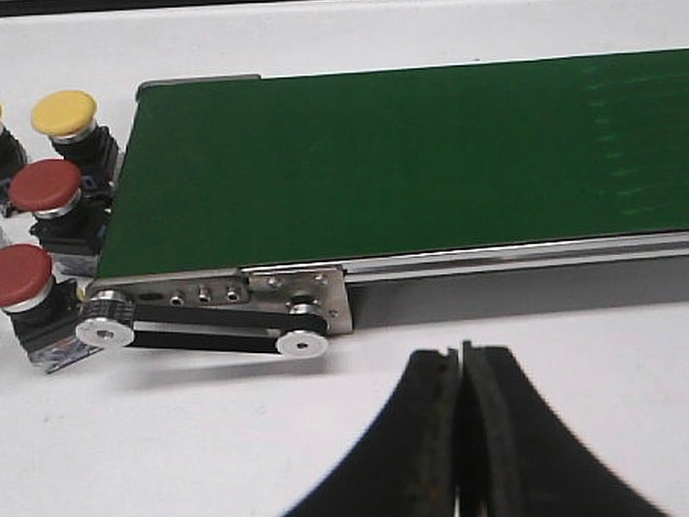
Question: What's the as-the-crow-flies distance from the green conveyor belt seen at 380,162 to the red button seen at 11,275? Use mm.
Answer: 199 mm.

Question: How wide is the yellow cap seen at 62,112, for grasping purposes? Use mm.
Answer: 37 mm.

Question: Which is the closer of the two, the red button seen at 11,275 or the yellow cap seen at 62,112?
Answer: The red button.

